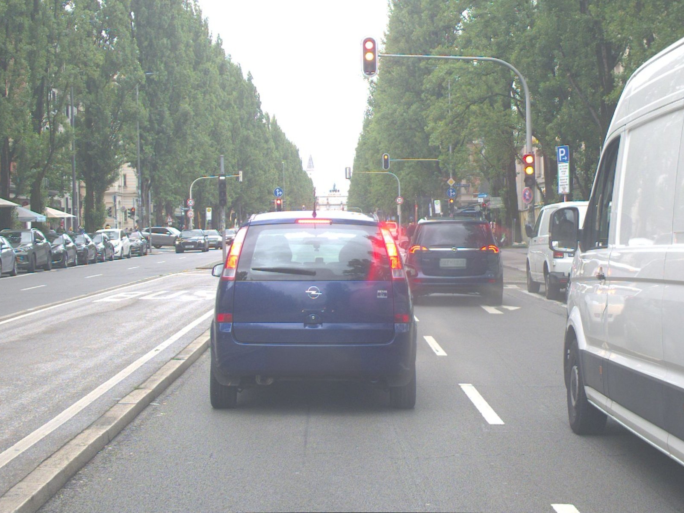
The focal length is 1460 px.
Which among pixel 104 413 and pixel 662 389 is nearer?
pixel 662 389

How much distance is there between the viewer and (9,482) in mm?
7917

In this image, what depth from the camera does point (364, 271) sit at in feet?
38.6

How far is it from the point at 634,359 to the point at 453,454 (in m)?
1.64

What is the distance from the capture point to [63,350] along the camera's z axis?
628 inches

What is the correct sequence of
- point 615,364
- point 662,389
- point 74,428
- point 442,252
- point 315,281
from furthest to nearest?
1. point 442,252
2. point 315,281
3. point 74,428
4. point 615,364
5. point 662,389

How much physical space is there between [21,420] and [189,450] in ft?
4.83

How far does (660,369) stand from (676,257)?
0.75 meters

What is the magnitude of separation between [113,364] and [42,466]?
6138 millimetres

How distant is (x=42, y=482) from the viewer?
8002 mm

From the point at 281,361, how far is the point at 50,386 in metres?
2.37

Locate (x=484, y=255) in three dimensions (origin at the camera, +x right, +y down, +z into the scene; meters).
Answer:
(2.58, -0.02, 26.60)

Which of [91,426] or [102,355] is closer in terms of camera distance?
[91,426]

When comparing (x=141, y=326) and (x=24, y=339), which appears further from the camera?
(x=141, y=326)

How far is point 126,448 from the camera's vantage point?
9839 millimetres

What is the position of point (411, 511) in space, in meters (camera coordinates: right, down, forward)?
(0.36, 1.33, 7.69)

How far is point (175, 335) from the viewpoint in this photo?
1827cm

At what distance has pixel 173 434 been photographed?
1040cm

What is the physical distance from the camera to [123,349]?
1615 cm

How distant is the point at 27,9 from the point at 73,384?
58.2m

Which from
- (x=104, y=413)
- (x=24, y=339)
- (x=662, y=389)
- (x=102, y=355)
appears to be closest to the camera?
(x=662, y=389)

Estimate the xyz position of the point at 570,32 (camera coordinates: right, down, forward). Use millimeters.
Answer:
(7970, -7760, 51029)

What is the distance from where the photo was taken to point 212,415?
1148 centimetres
